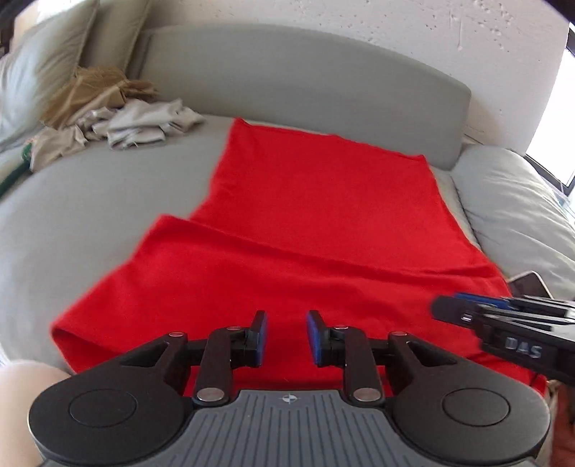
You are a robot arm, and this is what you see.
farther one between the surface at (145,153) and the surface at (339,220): The surface at (145,153)
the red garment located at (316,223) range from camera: 29.9 centimetres
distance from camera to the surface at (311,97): 53.3 centimetres
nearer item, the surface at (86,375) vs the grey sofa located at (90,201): The surface at (86,375)
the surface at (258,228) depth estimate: 27.0 centimetres
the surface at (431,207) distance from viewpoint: 39.1 centimetres
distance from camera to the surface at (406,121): 52.7 centimetres
